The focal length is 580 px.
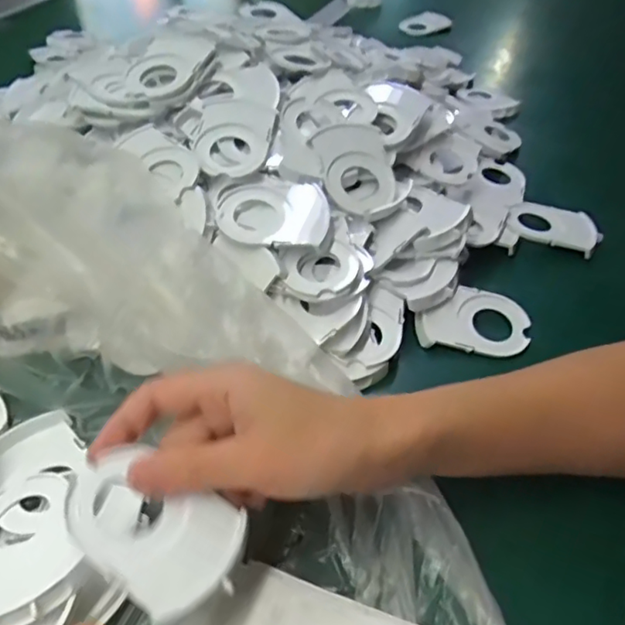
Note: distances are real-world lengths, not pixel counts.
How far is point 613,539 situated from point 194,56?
1.453ft

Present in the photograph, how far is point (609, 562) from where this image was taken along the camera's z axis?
0.991ft

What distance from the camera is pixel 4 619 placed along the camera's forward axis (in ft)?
0.81

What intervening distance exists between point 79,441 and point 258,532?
0.12m

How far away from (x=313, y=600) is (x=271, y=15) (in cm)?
58.3

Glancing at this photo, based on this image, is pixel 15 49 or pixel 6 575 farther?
pixel 15 49

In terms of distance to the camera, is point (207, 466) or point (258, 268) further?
point (258, 268)

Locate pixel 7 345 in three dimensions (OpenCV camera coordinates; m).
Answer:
(-0.203, 0.022, 0.385)

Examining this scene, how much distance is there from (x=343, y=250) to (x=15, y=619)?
27.8 cm

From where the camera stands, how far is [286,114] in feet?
1.45

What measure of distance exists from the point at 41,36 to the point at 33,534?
0.71 metres

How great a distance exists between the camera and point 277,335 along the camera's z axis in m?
0.33

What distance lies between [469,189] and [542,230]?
0.07 meters

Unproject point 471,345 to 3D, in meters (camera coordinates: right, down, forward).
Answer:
(0.110, 0.023, 0.399)

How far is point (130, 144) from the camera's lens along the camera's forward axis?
1.424 feet

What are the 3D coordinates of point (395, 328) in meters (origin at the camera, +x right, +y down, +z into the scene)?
(0.057, 0.011, 0.392)

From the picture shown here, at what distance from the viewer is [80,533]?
0.772 feet

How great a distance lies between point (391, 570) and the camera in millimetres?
285

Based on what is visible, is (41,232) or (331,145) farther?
(331,145)

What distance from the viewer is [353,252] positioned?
0.40 m

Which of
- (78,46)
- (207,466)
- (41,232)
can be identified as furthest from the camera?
(78,46)

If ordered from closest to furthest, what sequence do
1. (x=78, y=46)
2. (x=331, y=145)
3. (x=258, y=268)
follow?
1. (x=258, y=268)
2. (x=331, y=145)
3. (x=78, y=46)

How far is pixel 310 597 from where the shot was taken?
10.69 inches
